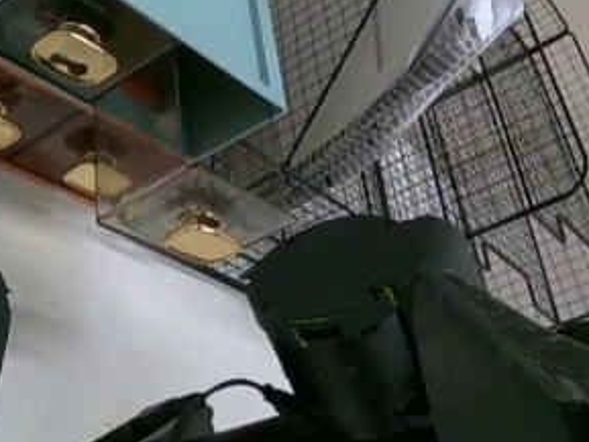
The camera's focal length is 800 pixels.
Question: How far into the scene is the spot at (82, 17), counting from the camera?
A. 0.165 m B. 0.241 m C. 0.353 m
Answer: C. 0.353 m

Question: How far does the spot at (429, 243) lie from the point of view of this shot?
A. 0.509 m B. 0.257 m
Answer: B. 0.257 m

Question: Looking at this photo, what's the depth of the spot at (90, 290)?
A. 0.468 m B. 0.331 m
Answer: A. 0.468 m

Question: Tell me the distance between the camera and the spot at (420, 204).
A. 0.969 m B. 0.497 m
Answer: A. 0.969 m

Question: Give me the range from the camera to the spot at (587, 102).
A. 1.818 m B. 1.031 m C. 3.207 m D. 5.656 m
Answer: B. 1.031 m

